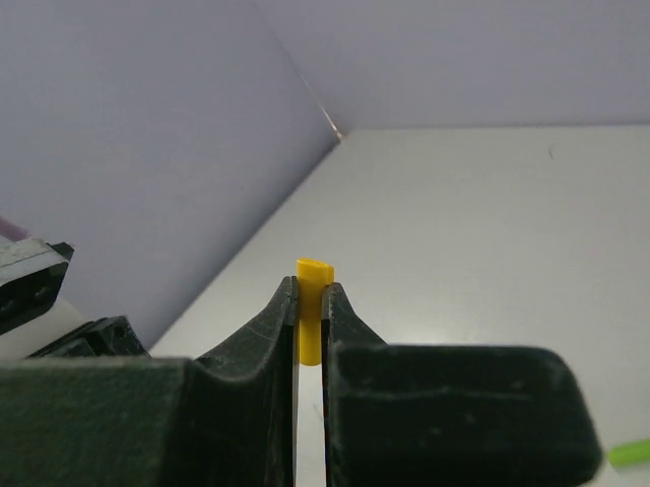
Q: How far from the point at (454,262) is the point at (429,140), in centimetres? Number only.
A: 31.5
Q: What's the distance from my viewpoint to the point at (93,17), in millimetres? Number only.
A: 634
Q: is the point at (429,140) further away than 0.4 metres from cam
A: yes
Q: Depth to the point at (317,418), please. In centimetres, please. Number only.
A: 46.7
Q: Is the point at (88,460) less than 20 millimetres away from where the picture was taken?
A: no
